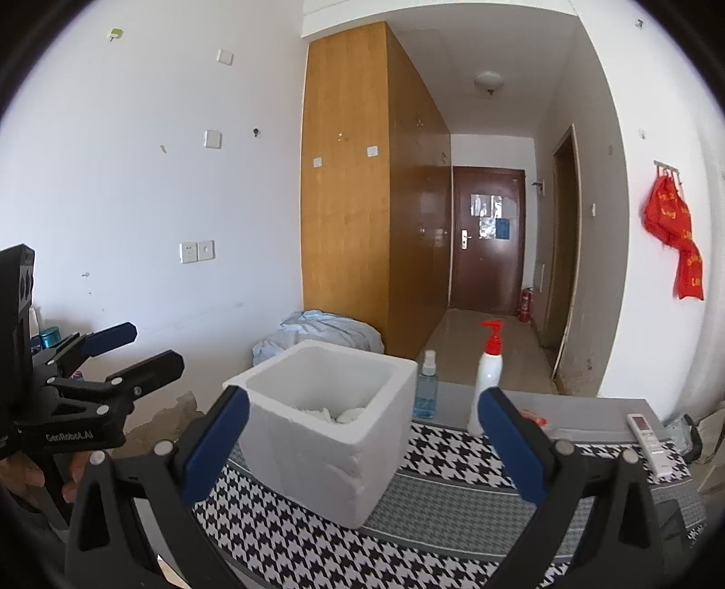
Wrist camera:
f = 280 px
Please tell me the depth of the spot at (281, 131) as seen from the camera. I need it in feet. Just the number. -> 4.4
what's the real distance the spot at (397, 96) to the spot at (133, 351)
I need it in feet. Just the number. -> 6.4
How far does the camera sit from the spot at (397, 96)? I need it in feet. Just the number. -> 4.4
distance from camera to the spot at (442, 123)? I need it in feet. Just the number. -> 8.7
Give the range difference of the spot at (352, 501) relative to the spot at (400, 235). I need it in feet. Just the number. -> -4.6
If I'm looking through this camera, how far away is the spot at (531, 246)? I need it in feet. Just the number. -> 10.5
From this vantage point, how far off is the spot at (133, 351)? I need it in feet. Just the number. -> 2.6
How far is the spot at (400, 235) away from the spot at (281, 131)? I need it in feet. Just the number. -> 3.2
